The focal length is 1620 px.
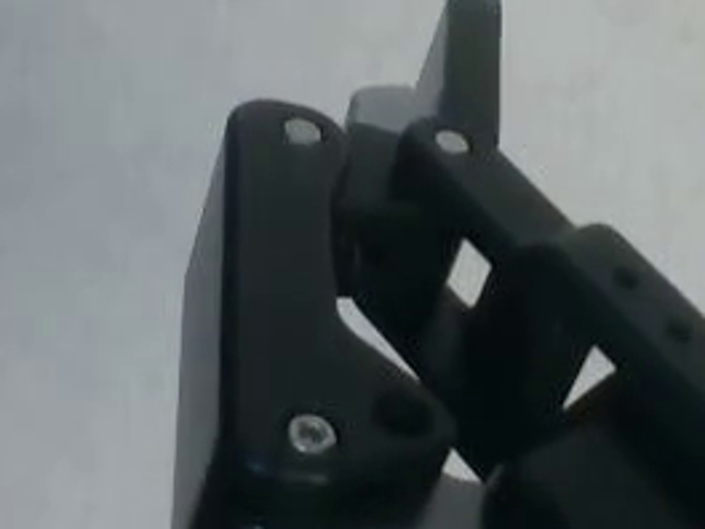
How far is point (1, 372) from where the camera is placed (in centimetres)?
57.1

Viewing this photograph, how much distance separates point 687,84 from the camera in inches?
19.46

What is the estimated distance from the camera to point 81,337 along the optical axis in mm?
560

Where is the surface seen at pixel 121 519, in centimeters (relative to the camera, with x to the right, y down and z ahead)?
(-8.5, 9.5, 61.5)

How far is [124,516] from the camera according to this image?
614mm

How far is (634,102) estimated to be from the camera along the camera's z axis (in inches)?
19.64

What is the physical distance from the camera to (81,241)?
1.758ft

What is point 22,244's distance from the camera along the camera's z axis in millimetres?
537

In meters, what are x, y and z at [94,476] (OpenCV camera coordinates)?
(-0.093, 0.077, 0.601)

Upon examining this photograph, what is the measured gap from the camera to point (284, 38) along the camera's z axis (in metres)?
0.488

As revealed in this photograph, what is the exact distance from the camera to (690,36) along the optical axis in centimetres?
48.4

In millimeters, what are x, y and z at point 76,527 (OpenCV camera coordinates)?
(-102, 98, 618)
